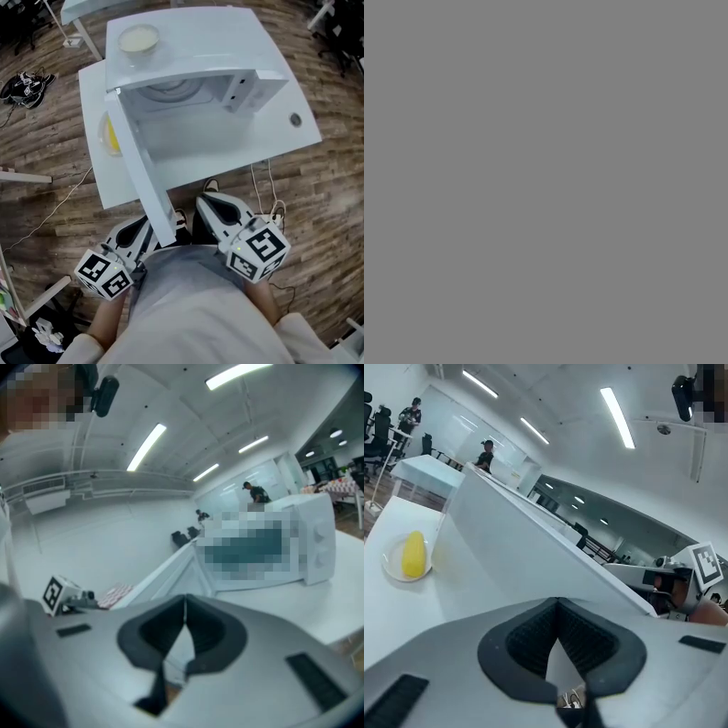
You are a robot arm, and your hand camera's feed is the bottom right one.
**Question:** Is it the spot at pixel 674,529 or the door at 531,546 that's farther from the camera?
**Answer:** The spot at pixel 674,529.

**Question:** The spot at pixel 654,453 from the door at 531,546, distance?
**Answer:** 406 cm.

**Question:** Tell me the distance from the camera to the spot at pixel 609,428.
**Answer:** 270 cm.

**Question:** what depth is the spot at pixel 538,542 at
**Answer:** 13 cm.

